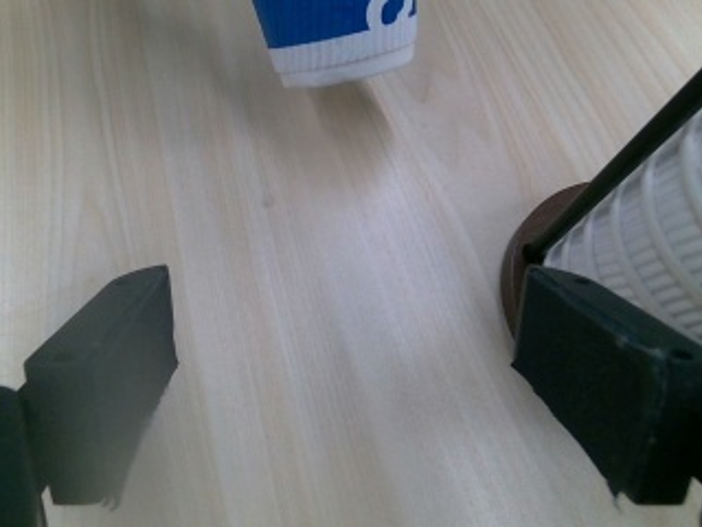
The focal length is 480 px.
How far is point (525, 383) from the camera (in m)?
0.18
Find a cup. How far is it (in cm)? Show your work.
Position in the image: (338, 40)
Edges: (268, 43), (413, 43)
Size in pixels = 413 - 268 = 145 px
Physical size ≈ 5.6 cm
Depth = focal length * physical size / size in pixels = 480 * 5.6 / 145 = 18.5 cm
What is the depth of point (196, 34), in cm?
25.1
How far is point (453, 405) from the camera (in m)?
0.18
